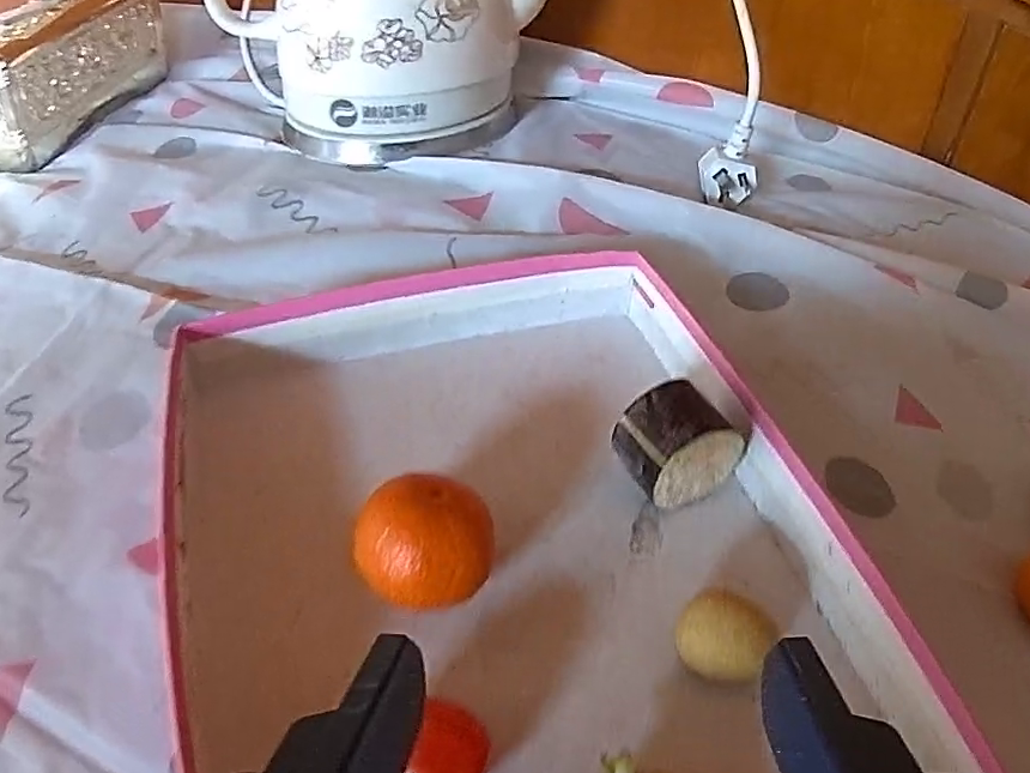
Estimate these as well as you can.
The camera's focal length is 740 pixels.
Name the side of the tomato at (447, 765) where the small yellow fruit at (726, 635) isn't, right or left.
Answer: left
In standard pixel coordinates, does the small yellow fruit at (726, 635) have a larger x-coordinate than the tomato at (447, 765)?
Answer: yes
